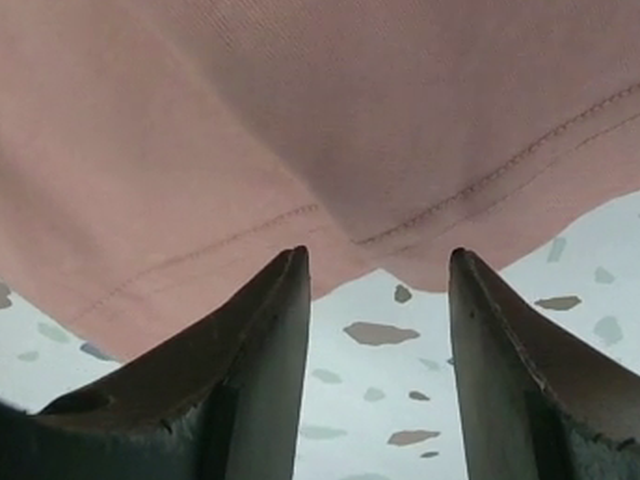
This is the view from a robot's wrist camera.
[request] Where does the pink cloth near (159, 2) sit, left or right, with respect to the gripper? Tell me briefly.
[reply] From what I can see, left.
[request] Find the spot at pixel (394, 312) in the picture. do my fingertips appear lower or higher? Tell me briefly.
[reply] In the picture, the fingertips appear higher than the spot at pixel (394, 312).
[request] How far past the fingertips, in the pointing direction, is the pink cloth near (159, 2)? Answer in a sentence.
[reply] I'd say 1.2 inches.
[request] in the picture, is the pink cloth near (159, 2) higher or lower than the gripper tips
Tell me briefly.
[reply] In the picture, the pink cloth near (159, 2) appears higher than the gripper tips.
